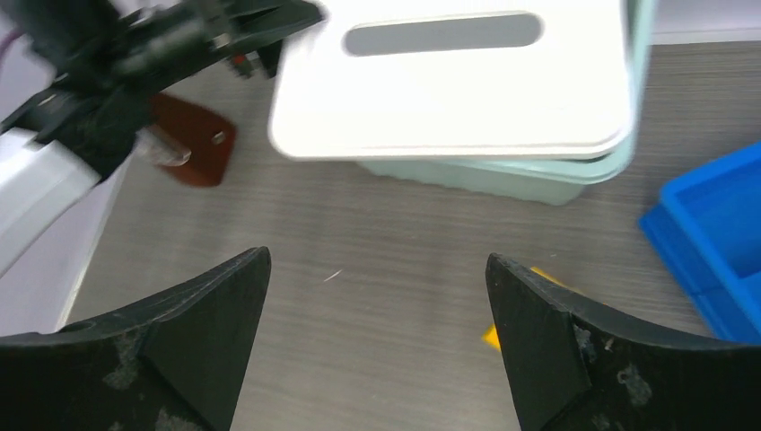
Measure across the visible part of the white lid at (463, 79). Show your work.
Physical span: about 29.3 cm
Endpoints: (277, 79), (628, 79)
Span in pixels = 628 - 277 = 351 px
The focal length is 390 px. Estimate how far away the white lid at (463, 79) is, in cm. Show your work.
Distance = focal length * physical span / span in pixels = 390 * 29.3 / 351 = 32.6 cm
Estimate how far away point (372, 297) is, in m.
0.461
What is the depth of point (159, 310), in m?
0.087
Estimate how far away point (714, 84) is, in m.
0.421
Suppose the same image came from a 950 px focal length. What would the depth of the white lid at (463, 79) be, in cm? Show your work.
Distance = focal length * physical span / span in pixels = 950 * 29.3 / 351 = 79.3 cm
